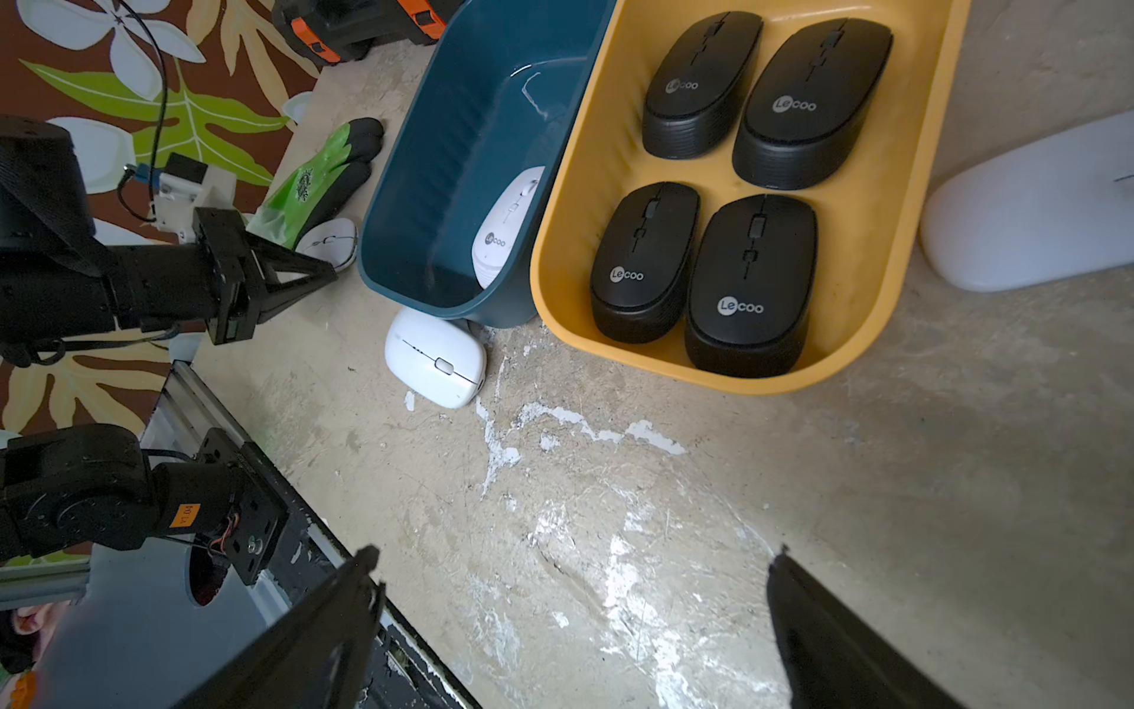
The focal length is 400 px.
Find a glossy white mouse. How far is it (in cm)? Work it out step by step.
Location: (498, 232)
Endpoints: (476, 276), (531, 167)
Size in pixels = sqrt((531 - 476)^2 + (276 - 167)^2) = 122 px
Actual size ≈ 8.9 cm
Depth = focal length * actual size / size in pixels = 400 * 8.9 / 122 = 29.2 cm
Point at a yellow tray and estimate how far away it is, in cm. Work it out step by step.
Location: (868, 202)
Endpoints: (572, 130), (919, 213)
Size in pixels = sqrt((919 - 572)^2 + (213 - 130)^2) = 357 px
Actual size ≈ 16.6 cm
Depth = focal length * actual size / size in pixels = 400 * 16.6 / 357 = 18.6 cm
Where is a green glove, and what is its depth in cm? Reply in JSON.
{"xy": [321, 185], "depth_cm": 46.3}
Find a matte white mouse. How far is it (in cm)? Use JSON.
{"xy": [434, 355], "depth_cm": 29.8}
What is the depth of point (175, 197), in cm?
32.7
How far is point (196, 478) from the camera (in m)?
0.38
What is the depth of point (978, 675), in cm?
15.4
